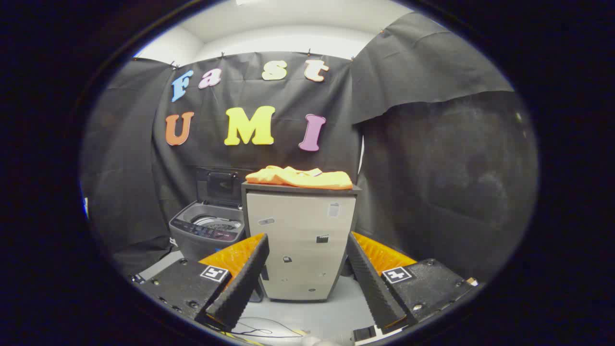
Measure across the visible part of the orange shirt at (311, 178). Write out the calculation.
True size ≈ 34.2 cm
Edges: (249, 174), (350, 181)
Size in the image = √((350 - 249)² + (181 - 174)²) = 101 px
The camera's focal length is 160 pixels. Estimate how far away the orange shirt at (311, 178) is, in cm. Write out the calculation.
Distance = focal length · true size / size in the image = 160 · 34.2 / 101 = 54.2 cm
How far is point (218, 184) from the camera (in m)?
0.699
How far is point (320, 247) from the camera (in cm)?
55.3
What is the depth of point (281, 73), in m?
0.940
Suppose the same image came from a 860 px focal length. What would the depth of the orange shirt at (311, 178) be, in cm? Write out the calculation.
Distance = focal length · true size / size in the image = 860 · 34.2 / 101 = 291.2 cm
